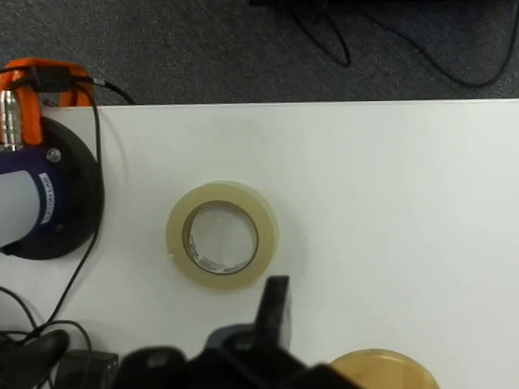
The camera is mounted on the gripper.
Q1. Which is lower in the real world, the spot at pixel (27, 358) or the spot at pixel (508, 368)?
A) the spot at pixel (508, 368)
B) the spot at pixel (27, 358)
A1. A

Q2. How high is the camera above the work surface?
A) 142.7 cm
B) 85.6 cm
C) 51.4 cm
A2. C

